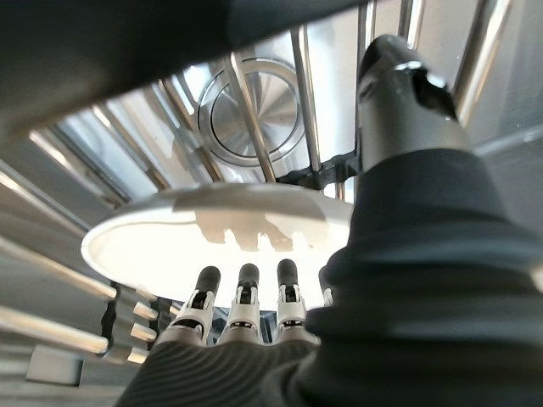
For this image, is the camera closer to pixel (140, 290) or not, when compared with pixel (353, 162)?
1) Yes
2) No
2) No
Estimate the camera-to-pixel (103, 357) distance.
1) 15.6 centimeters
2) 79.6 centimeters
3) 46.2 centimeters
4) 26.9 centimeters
1) 15.6 centimeters
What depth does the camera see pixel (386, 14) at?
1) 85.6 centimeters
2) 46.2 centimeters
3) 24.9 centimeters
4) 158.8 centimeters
3) 24.9 centimeters
